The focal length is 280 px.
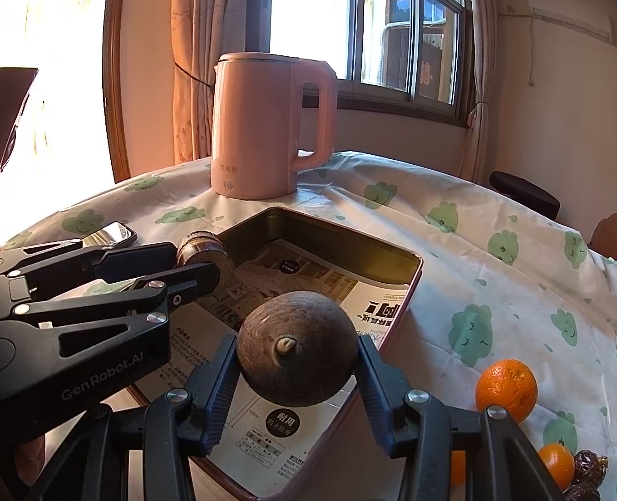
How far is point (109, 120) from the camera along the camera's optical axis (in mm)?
727

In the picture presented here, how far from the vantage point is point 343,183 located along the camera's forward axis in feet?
1.34

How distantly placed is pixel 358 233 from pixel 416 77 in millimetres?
1756

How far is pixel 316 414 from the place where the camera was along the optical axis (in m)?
0.14

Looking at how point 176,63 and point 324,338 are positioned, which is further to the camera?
point 176,63

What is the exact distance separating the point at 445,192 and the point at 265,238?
0.834 feet

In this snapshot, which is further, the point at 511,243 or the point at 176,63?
the point at 176,63

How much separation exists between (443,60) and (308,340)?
233.8 centimetres

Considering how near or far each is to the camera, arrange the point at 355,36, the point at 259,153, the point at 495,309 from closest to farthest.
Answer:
1. the point at 495,309
2. the point at 259,153
3. the point at 355,36

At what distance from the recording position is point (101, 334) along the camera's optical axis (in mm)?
68

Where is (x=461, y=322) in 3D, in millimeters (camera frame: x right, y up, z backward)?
(130, -58, -205)

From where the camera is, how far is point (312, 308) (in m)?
0.10

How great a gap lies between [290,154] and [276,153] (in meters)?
0.02

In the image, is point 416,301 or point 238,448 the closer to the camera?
point 238,448

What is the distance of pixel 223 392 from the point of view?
0.268 feet

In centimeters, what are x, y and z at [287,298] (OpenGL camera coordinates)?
(-0.8, -1.8, -10.5)

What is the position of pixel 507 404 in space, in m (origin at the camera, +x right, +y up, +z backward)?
(0.119, -0.087, -0.113)

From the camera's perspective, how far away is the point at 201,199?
380mm

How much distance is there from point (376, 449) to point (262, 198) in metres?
0.35

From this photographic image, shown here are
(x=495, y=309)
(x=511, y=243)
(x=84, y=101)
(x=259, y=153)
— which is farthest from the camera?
(x=84, y=101)

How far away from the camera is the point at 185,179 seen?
0.41 metres

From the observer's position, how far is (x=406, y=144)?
1588 mm

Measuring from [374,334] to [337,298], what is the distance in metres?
0.05
